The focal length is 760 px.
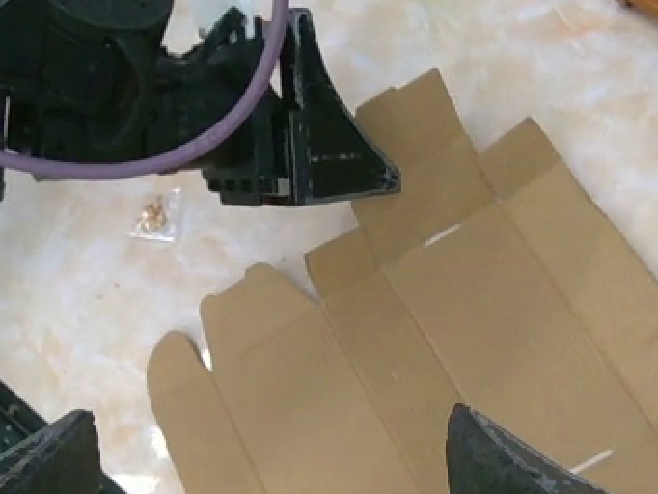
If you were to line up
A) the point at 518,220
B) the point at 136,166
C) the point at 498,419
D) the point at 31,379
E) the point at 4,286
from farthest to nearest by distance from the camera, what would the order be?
1. the point at 4,286
2. the point at 31,379
3. the point at 518,220
4. the point at 498,419
5. the point at 136,166

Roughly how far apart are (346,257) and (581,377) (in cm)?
17.4

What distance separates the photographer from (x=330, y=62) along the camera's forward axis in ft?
1.98

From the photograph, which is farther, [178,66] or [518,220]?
[518,220]

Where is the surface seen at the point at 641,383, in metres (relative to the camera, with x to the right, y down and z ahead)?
(0.187, 0.082, 0.455)

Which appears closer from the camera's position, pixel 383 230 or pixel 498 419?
pixel 498 419

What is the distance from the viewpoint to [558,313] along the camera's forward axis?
0.48 metres

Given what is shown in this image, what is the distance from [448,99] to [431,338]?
0.17 m

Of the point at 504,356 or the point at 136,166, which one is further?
the point at 504,356

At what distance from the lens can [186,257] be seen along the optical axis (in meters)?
0.56

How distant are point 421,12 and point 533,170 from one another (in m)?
0.16

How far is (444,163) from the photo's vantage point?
543mm

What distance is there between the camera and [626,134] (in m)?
0.52

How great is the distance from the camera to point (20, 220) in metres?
0.62

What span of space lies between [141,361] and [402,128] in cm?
25.2

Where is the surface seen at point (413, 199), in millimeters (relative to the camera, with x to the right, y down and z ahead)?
(59, -32, 537)

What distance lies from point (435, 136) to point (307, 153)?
0.17 metres

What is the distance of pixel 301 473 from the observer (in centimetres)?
47.9

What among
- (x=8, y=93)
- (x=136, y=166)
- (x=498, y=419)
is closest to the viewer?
(x=8, y=93)

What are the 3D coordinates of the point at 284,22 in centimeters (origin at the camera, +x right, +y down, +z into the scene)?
(-2.2, -10.9, 38.0)

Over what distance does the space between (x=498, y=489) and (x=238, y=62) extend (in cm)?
31.0

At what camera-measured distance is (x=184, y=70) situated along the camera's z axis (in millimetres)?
379

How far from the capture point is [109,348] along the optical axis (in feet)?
1.80
